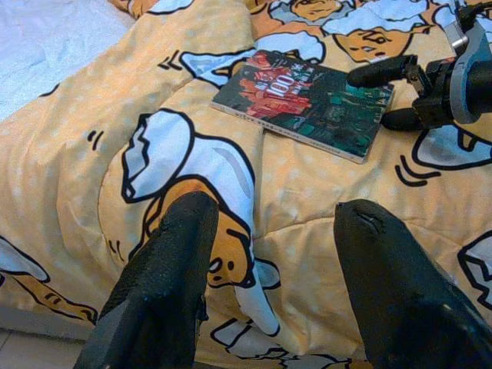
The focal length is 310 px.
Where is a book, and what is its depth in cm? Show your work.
Position in the image: (303, 100)
Endpoints: (236, 72), (378, 125)
Size in the image = √((378 − 236)² + (125 − 72)²) = 152 px
Actual size ≈ 20.7 cm
Distance = focal length × actual size / size in the image = 310 × 20.7 / 152 = 42.2 cm
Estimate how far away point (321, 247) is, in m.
0.345
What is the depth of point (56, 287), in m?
0.431
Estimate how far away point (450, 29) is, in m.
0.313
